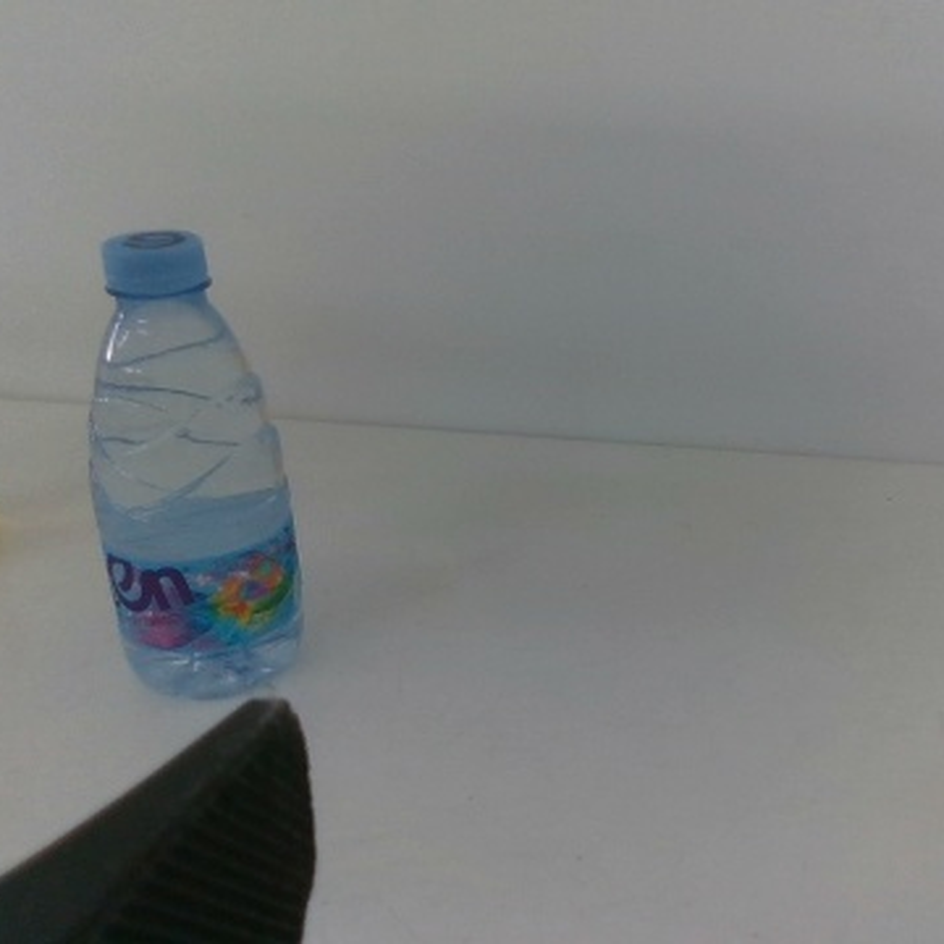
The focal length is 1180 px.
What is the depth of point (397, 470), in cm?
62.7
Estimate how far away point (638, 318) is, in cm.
63.1
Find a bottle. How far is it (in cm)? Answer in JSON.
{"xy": [182, 436], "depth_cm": 39.7}
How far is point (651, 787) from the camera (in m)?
0.40
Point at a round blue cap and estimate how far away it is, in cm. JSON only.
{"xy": [153, 260], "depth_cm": 38.2}
